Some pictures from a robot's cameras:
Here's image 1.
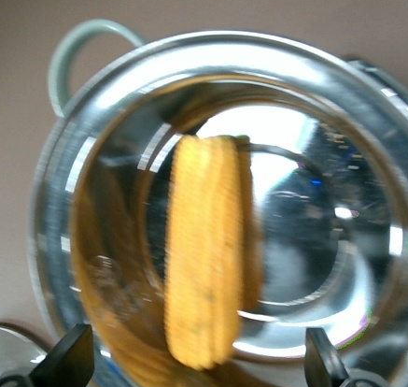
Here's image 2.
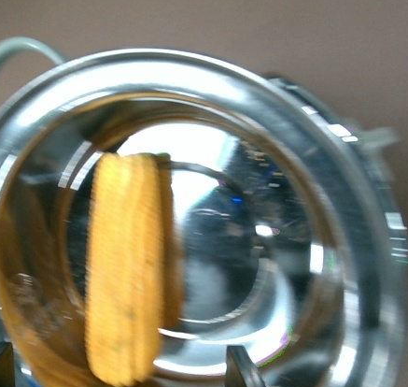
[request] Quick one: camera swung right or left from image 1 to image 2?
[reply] right
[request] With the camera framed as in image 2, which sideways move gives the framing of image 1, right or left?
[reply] left
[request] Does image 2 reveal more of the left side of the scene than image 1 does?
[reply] no
